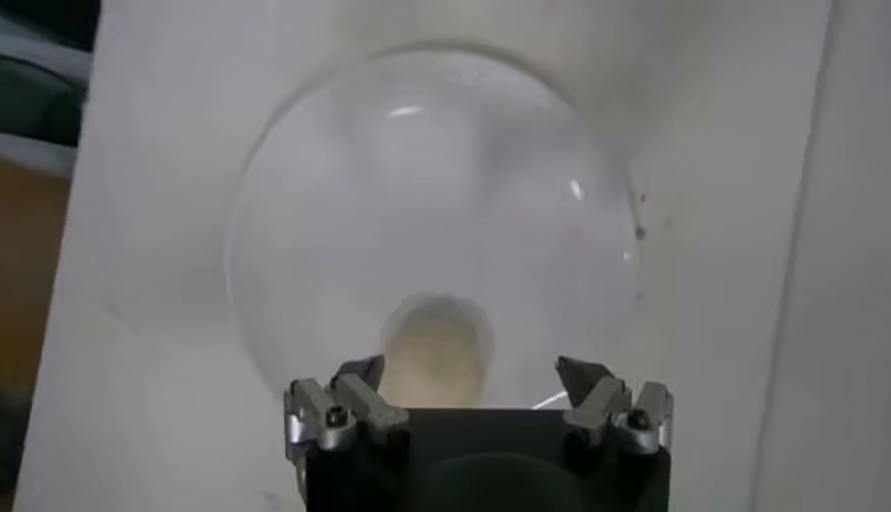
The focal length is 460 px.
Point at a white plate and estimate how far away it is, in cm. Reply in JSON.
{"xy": [435, 181], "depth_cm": 35.8}
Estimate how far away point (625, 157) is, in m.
0.379
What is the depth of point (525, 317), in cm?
37.0
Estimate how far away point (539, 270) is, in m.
0.370
